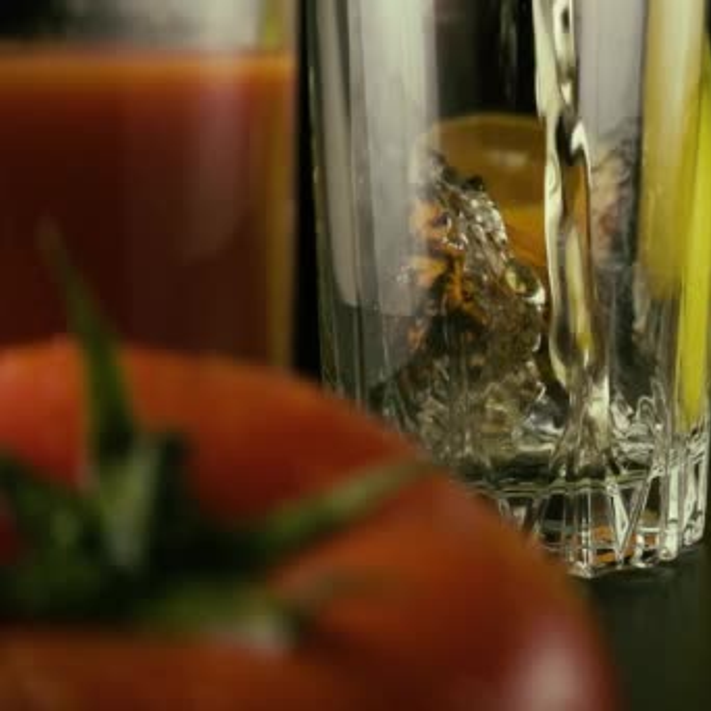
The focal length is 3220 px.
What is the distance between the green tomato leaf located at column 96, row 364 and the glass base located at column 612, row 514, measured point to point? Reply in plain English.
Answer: It comes to 204 millimeters.
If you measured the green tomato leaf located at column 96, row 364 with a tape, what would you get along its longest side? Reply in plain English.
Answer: It's 25 millimeters long.
